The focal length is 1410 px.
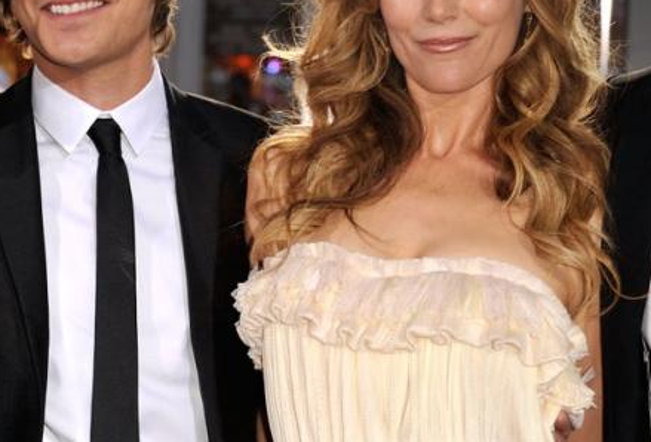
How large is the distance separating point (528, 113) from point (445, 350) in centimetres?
53

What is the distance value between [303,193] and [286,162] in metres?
0.09

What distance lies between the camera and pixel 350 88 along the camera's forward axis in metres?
2.76

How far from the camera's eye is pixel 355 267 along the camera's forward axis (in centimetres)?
245

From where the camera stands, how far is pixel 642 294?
8.28ft

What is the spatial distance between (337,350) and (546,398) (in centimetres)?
36

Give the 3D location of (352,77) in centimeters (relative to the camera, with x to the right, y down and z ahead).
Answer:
(5, -28, 278)

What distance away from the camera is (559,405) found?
2421 mm

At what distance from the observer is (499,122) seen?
2.71 meters

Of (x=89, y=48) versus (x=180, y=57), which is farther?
(x=180, y=57)

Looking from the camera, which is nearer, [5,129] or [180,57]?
[5,129]

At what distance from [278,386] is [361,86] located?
25.2 inches

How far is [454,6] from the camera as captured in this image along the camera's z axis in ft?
8.41

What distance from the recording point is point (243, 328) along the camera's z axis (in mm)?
2533

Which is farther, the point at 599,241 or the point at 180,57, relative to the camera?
the point at 180,57

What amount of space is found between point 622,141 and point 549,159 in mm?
146

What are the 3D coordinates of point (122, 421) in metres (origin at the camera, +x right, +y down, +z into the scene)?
(-0.35, 0.35, 2.45)

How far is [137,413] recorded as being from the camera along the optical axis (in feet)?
8.11

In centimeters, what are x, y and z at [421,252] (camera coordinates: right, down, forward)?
(17, 6, 251)

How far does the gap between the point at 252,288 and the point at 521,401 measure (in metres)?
0.50

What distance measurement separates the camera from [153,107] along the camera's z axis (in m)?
2.72
